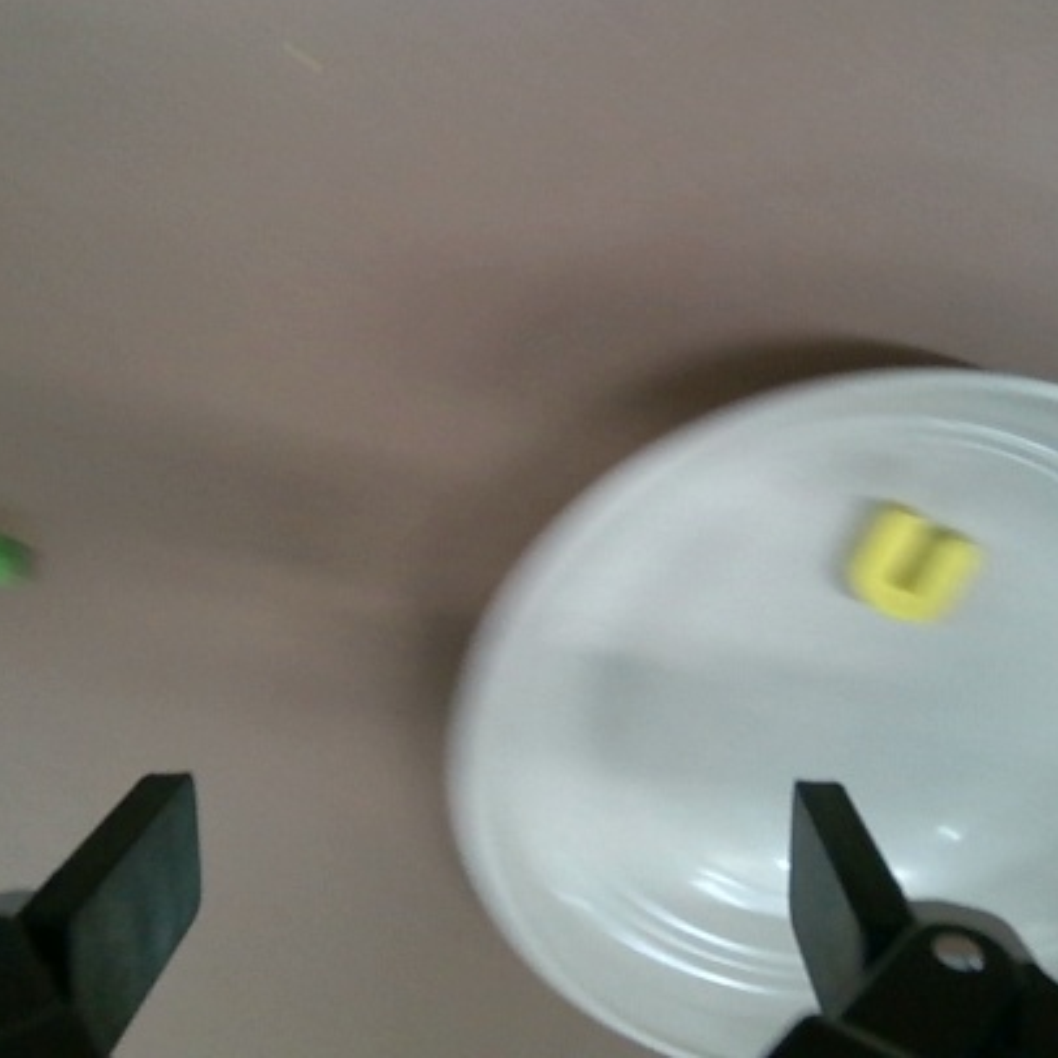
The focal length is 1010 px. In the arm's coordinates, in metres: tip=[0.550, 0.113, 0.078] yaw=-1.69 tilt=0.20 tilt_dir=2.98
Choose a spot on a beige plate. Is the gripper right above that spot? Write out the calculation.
Beige plate: at (616, 850)
Spot straight below the gripper: (518, 629)
Offset right in the image ≈ 0.022 m
Offset up in the image ≈ -0.076 m
Image right, in the arm's axes = (cos(yaw), sin(yaw)) = (cos(-1.69), sin(-1.69)) = (-0.119, -0.993)
Image up, in the arm's axes = (-sin(yaw), cos(yaw)) = (0.993, -0.119)
Move = offset right * image right + offset up * image up = 0.022 * (-0.119, -0.993) + (-0.076) * (0.993, -0.119) = (-0.078, -0.013) m
Goal = tip + move = (0.550, 0.113) + (-0.078, -0.013) = (0.472, 0.100) m
Distance to move = sqrt((-0.078)^2 + (-0.013)^2) = 0.079 m
Lined up (within 0.02 m)? 0.079 >= 0.02, so no
